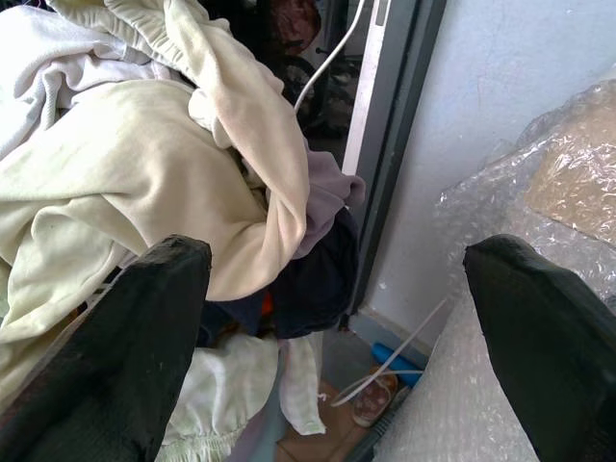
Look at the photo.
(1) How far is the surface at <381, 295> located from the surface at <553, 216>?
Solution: 84.5 cm.
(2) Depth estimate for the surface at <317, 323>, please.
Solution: 32.9 cm.
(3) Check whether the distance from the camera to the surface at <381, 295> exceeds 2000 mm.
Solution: No.
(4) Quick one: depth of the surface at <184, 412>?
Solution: 25.9 cm.
